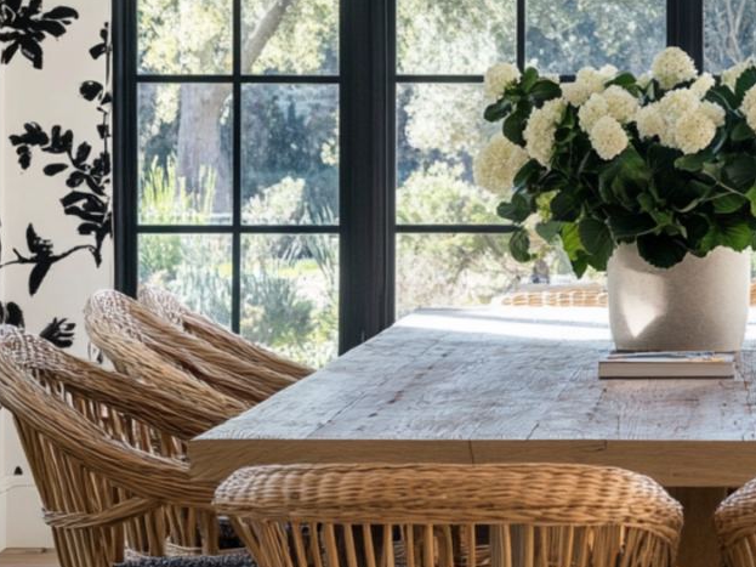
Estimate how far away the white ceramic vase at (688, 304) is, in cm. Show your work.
Edges: (607, 296), (749, 296)
Real size ≈ 25.9 cm
Apparent size = 749 − 607 = 142 px
Focal length ≈ 1480 px
Distance from the camera = focal length × real size / apparent size = 1480 × 25.9 / 142 = 269.9 cm
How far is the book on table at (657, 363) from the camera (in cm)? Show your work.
Edges: (598, 365), (734, 364)
Real size ≈ 23.1 cm
Apparent size = √((734 − 598)² + (365 − 364)²) = 136 px
Distance from the camera = focal length × real size / apparent size = 1480 × 23.1 / 136 = 251.4 cm
